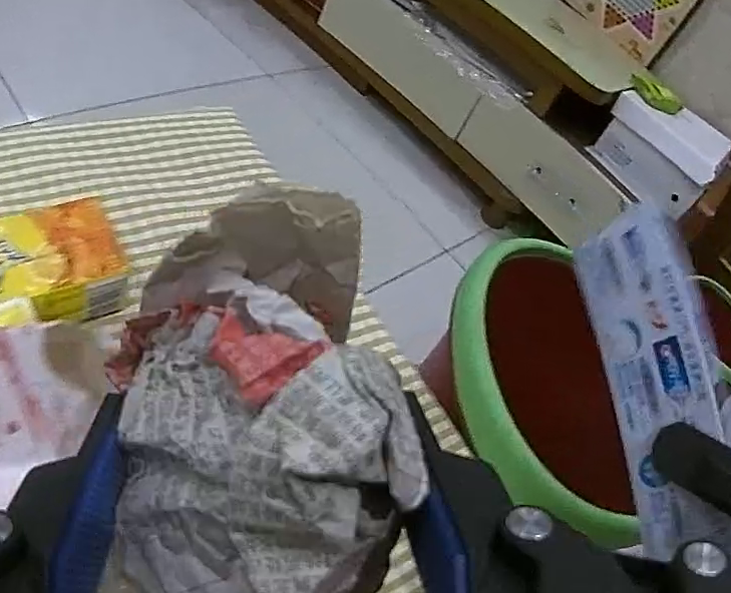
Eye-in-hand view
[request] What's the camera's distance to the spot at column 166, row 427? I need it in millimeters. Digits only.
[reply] 93
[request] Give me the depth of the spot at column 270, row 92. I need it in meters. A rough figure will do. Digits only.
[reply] 1.34
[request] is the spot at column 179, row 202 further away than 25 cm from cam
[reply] yep
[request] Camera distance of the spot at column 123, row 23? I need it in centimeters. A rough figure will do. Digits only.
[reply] 130
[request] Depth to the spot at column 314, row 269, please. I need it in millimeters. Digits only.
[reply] 113
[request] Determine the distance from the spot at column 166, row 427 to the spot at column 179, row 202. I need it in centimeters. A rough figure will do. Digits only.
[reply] 32
